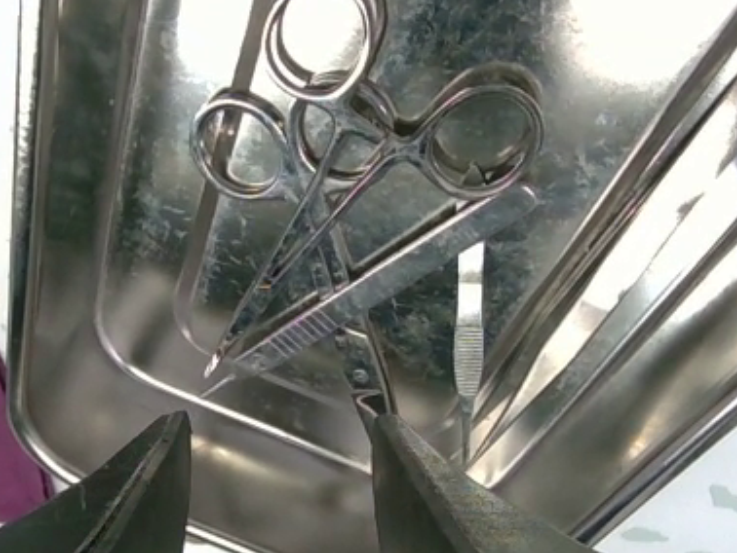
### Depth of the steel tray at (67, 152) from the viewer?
roughly 20.4 cm

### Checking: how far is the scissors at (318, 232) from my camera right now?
roughly 20.0 cm

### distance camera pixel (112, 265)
roughly 22.9 cm

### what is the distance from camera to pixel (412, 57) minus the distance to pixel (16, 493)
roughly -14.3 cm

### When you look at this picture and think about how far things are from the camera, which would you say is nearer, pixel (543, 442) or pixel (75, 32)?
pixel (75, 32)

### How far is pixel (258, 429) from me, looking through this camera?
roughly 26.1 cm

